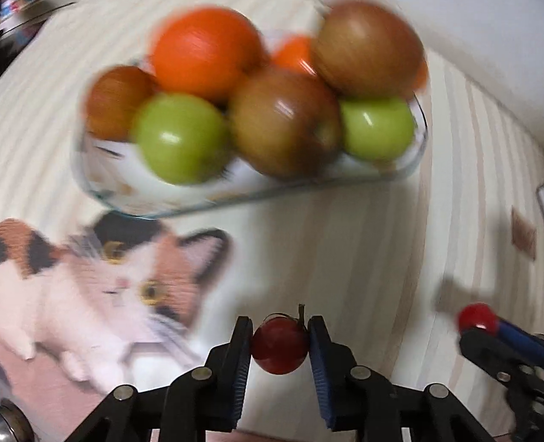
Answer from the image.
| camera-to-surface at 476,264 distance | 189mm |
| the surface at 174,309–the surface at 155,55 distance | 163mm |
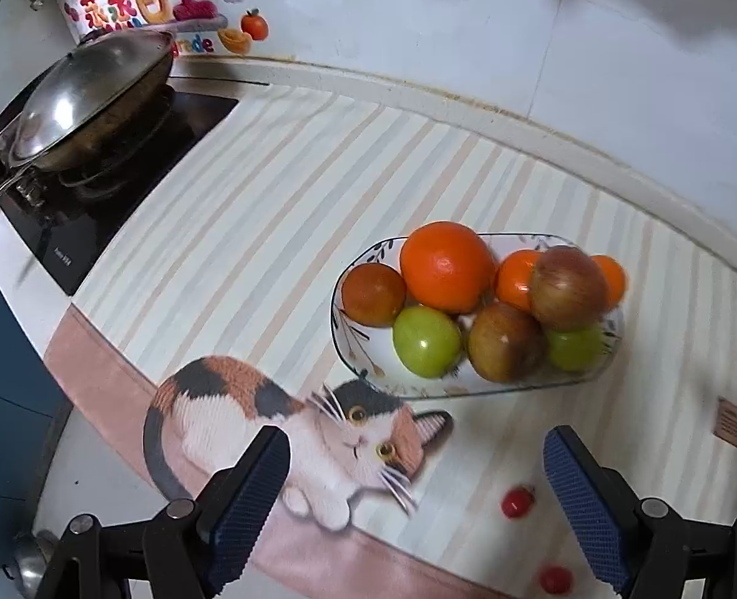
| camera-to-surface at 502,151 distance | 454mm |
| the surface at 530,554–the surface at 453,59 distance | 541mm |
